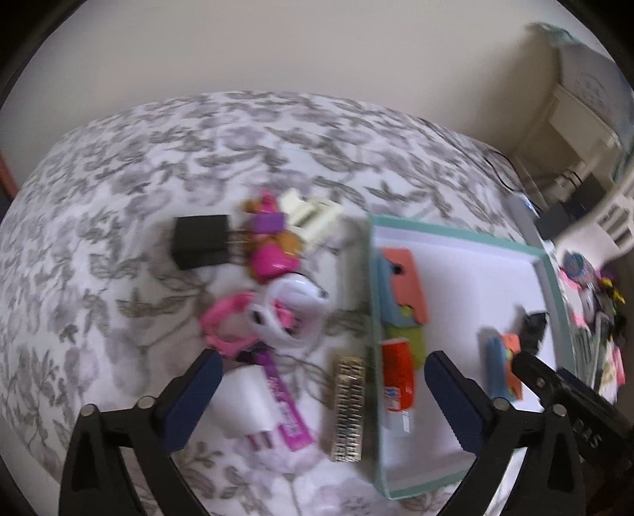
depth from camera for point (x=312, y=362)
In mm, please. No need to be exact.
About 177 millimeters.
depth from camera for point (x=473, y=458)
In mm, please. No need to be exact.
About 146 millimeters.
Find the depth of point (x=378, y=305). In mm, please. No need to be exact.
About 191 millimeters.
Is point (x=215, y=181) out past 600 millimeters from the camera? (yes/no)
No.
What's the camera depth reading for point (x=390, y=269), in mm? No need to be exact.
About 197 millimeters.
